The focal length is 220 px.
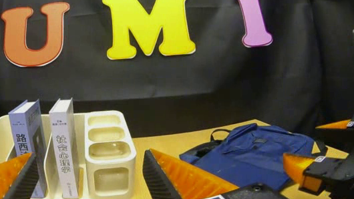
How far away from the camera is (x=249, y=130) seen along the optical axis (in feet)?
2.169

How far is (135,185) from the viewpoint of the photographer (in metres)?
0.463

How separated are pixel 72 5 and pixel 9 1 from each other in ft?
0.998

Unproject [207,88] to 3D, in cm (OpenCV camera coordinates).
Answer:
(12.2, -4.5, 83.7)

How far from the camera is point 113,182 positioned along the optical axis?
37.4 centimetres

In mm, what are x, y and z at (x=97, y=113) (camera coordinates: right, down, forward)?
(-202, 46, 522)

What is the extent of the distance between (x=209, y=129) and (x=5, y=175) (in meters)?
0.837

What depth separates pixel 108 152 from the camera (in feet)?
1.389

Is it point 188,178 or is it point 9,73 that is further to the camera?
point 9,73

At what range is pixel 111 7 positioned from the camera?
706 millimetres

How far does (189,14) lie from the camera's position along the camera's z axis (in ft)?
2.514

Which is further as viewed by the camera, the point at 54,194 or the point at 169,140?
the point at 169,140

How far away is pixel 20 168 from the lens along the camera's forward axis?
0.329ft

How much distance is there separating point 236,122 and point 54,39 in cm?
85.3

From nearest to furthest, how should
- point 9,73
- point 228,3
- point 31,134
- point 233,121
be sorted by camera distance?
point 31,134 < point 9,73 < point 228,3 < point 233,121

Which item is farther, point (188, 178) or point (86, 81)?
point (86, 81)

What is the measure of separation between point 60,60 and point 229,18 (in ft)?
2.319

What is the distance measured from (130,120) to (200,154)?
341 mm

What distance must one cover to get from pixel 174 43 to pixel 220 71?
0.744 feet

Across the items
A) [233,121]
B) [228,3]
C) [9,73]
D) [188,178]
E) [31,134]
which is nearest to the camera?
[188,178]

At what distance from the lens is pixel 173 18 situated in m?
0.758

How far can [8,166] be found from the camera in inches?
3.79

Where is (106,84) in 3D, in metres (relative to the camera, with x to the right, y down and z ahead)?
(-0.262, -0.064, 0.747)
